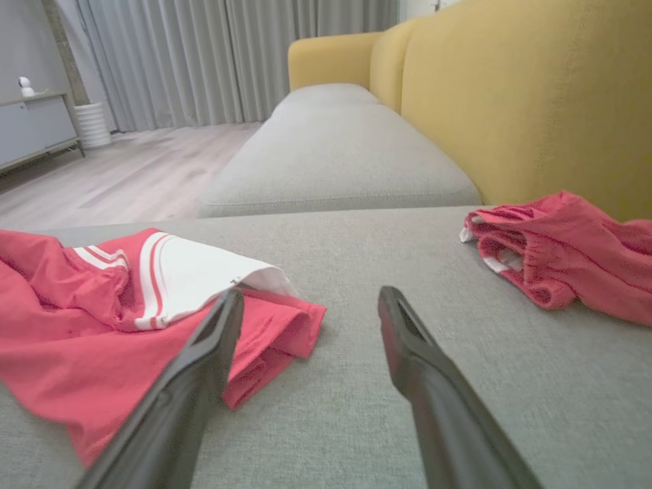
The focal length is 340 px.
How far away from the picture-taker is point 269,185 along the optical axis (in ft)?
2.124

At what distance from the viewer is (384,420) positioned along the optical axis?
0.600 feet

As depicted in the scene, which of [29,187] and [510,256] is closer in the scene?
[510,256]

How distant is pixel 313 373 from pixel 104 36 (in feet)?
14.131

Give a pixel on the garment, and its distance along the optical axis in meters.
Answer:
[75,318], 0.218 meters

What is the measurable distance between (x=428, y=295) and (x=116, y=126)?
4.359m

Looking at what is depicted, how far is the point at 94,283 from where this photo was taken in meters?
0.231

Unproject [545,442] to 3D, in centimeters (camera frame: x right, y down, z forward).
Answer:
(11.6, 10.4, 17.1)

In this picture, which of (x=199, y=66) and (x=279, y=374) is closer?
(x=279, y=374)

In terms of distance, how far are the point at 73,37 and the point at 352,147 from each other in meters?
3.747

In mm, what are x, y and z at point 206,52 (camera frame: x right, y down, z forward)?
(-1175, -1885, 3347)

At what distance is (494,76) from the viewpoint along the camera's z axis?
65.0 cm

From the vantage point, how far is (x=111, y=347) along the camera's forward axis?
188 millimetres

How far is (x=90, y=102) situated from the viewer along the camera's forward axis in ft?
10.249

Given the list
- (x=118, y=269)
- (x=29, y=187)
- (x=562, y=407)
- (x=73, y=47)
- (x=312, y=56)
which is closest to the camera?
(x=562, y=407)

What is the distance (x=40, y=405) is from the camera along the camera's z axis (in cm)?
17.4

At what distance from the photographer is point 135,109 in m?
3.578

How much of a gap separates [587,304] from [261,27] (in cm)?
375.9
